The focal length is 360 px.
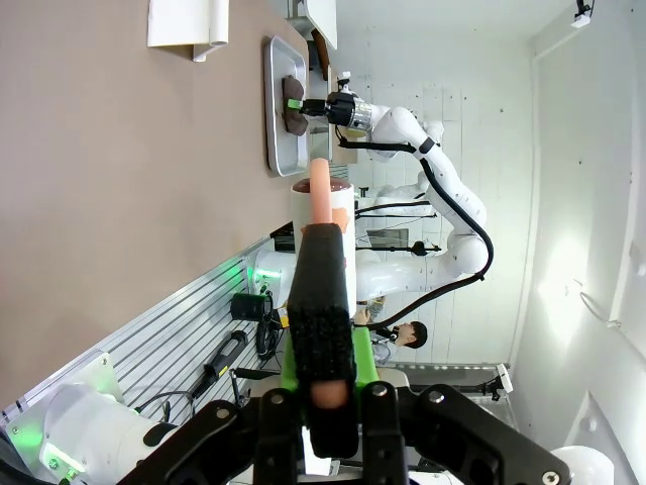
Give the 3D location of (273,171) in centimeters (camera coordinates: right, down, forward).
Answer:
(-14.2, -22.6, 88.6)

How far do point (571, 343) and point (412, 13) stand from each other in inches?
132.36

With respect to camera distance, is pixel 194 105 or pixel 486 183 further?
pixel 486 183

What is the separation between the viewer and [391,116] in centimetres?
84.9

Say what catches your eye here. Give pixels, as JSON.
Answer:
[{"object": "roller", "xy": [320, 193]}]

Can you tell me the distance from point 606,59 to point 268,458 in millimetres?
2911

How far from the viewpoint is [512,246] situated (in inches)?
146.58

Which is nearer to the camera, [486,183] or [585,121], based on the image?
[585,121]

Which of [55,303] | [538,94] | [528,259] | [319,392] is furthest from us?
[528,259]

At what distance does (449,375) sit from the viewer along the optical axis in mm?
4174

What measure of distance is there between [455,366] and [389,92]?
11.099 feet

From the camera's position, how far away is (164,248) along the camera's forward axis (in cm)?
47.8

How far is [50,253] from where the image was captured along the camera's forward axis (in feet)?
0.93

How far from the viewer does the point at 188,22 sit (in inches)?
15.48

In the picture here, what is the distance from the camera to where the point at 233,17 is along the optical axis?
59.6cm

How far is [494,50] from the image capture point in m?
3.10

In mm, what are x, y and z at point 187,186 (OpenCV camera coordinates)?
(-219, -115, 524)

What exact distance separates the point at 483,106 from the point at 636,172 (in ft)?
6.74
